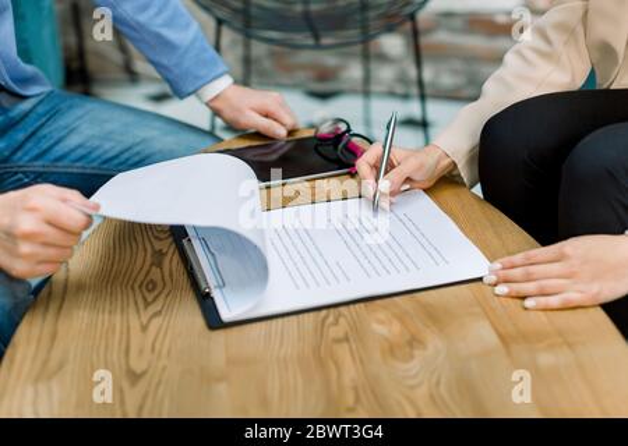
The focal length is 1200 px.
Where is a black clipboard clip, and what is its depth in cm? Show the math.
Pixel: (197, 268)
Endpoints: (183, 239), (208, 297)
Span in the image = sqrt((208 - 183)**2 + (297 - 239)**2) = 63 px
True span ~ 7.0 cm
Distance = focal length * true span / span in the image = 1200 * 7.0 / 63 = 133.3 cm
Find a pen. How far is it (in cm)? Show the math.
Pixel: (384, 159)
Endpoints: (374, 213), (395, 112)
Span in the image = sqrt((395 - 374)**2 + (213 - 112)**2) = 103 px
True span ~ 12.3 cm
Distance = focal length * true span / span in the image = 1200 * 12.3 / 103 = 143.3 cm
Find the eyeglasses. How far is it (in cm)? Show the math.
Pixel: (341, 142)
Endpoints: (316, 130), (363, 154)
Span in the image = sqrt((363 - 316)**2 + (154 - 130)**2) = 53 px
True span ~ 7.1 cm
Distance = focal length * true span / span in the image = 1200 * 7.1 / 53 = 160.8 cm
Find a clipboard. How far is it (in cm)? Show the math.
Pixel: (207, 287)
Endpoints: (190, 279), (472, 282)
Span in the image = sqrt((472 - 190)**2 + (282 - 279)**2) = 282 px
True span ~ 30.2 cm
Distance = focal length * true span / span in the image = 1200 * 30.2 / 282 = 128.5 cm
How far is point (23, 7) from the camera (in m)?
1.979
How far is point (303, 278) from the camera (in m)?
1.288
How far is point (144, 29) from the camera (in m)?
1.754
